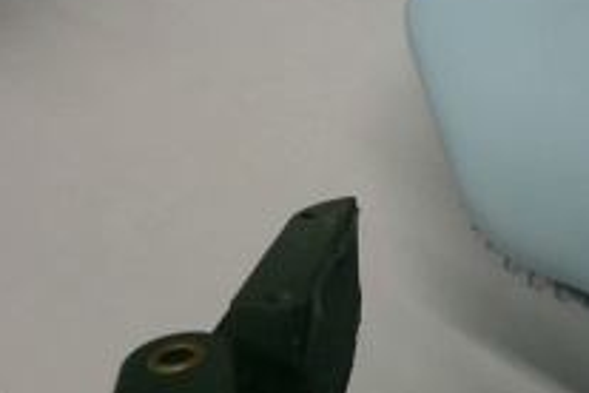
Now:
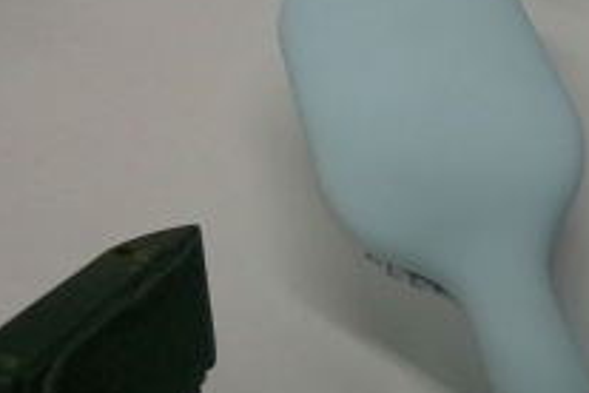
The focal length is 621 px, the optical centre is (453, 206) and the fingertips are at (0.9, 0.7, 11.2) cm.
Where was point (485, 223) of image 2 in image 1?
out of view
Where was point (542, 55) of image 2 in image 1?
out of view
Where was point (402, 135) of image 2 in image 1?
[549, 130]
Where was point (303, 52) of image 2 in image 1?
[435, 45]
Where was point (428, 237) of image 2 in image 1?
[581, 241]
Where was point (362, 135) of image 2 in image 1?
[506, 131]
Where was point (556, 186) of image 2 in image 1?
out of view
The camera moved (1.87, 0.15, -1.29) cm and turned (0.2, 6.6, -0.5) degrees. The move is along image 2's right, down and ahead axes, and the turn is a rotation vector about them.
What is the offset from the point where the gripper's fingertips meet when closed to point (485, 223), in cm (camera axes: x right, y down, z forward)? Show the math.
In image 1: out of view, so can't triangulate
Depth by eye ~ 14.6 cm
Right of the camera = (x - centre x) * depth / focal length = (485 - 453) * 14.6 / 621 = 0.8 cm
Down from the camera = (y - centre y) * depth / focal length = (223 - 206) * 14.6 / 621 = 0.4 cm
Offset = (right, down, depth) - fingertips = (0.8, 0.4, 14.6) - (0.9, 0.7, 11.2) = (-0.1, -0.3, 3.4) cm
Would the fingertips close on that exact spot? no
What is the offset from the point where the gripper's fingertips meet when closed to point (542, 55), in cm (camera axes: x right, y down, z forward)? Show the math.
In image 1: out of view, so can't triangulate
Depth by eye ~ 17.2 cm
Right of the camera = (x - centre x) * depth / focal length = (542 - 453) * 17.2 / 621 = 2.5 cm
Down from the camera = (y - centre y) * depth / focal length = (55 - 206) * 17.2 / 621 = -4.2 cm
Offset = (right, down, depth) - fingertips = (2.5, -4.2, 17.2) - (0.9, 0.7, 11.2) = (1.6, -4.9, 6.0) cm
Would the fingertips close on that exact spot? no
